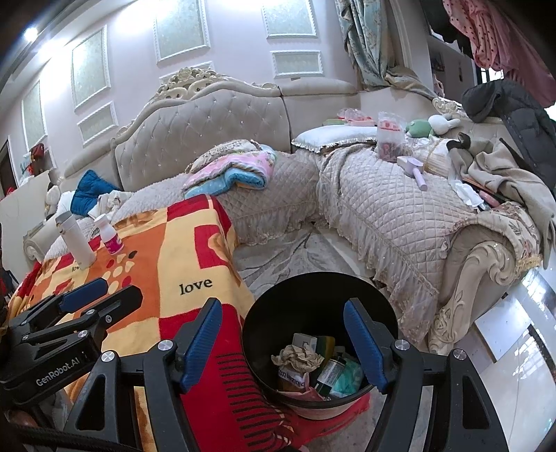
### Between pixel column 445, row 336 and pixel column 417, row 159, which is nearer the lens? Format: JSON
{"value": "pixel column 445, row 336"}

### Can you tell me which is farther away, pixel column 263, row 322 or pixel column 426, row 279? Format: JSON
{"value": "pixel column 426, row 279"}

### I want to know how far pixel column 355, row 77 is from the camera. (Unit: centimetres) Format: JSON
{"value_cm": 150.0}

